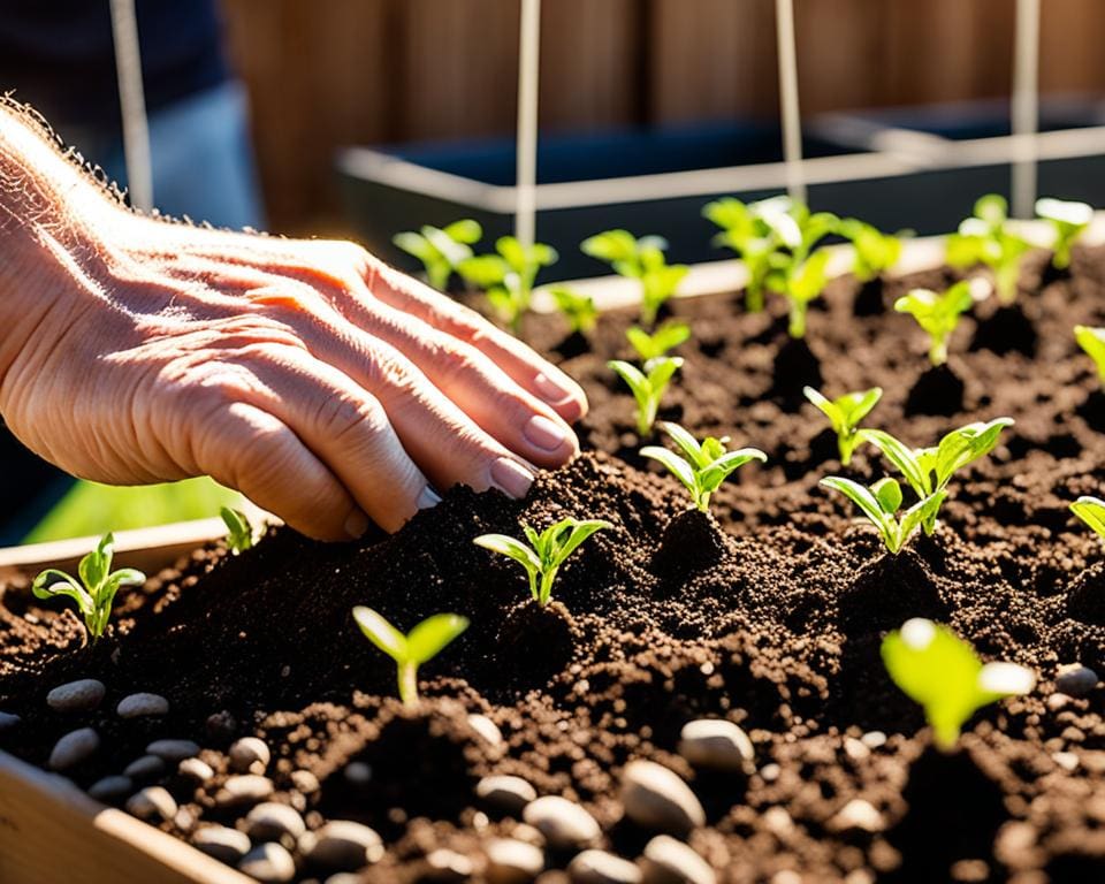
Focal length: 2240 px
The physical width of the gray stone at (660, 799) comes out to 1.7 cm.
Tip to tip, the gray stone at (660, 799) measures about 2.5 cm.
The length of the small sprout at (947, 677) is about 3.8 cm.
